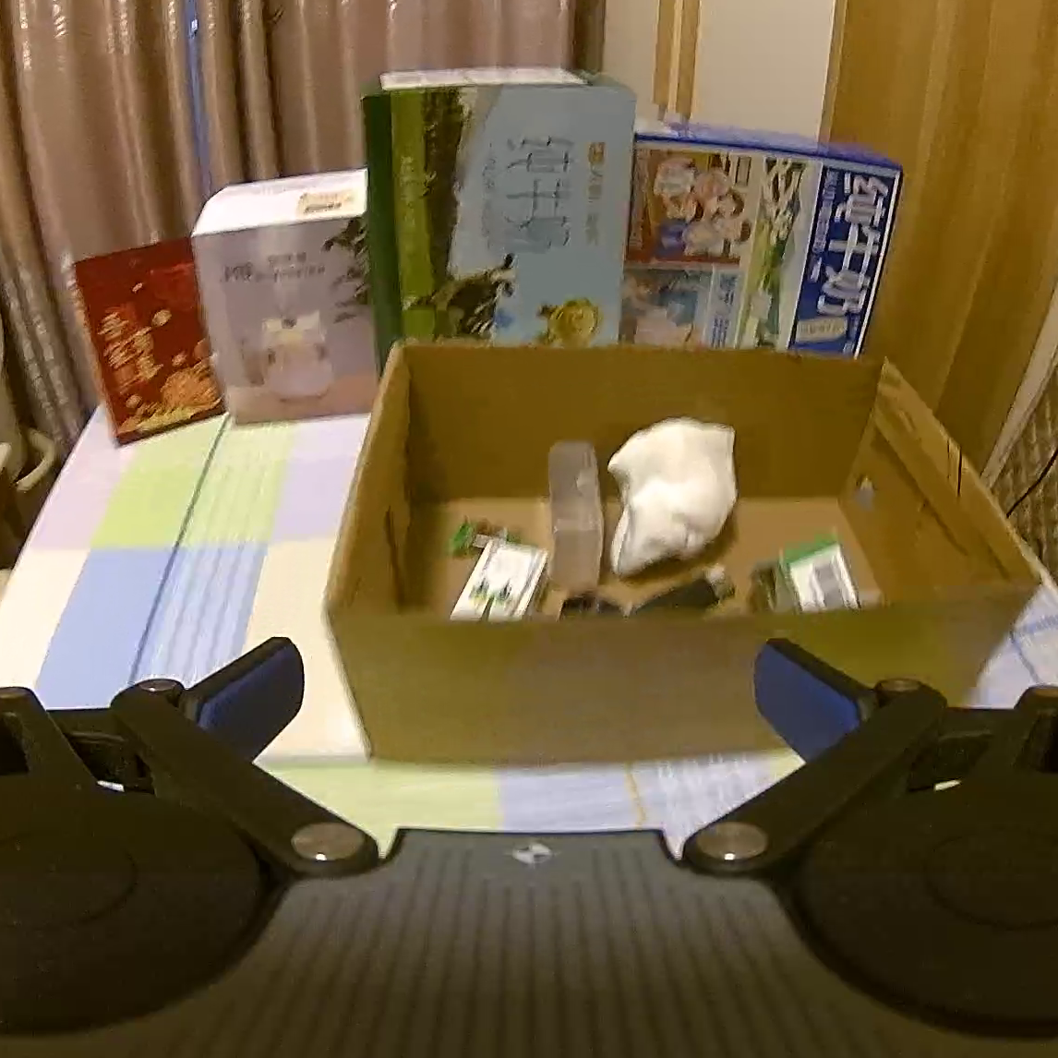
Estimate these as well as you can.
Set the gripper width for the white cloth near (674,472): how wide is it? Answer: about 7.7 centimetres
What's the camera's distance to the cardboard box near (837,447)? Answer: about 47.8 centimetres
Based on this photo, what's the distance between the cardboard box near (837,447) and the white cloth near (674,472)? Answer: about 14.6 centimetres
Can you tell how far the white cloth near (674,472) is from the camera? Answer: about 43.3 centimetres
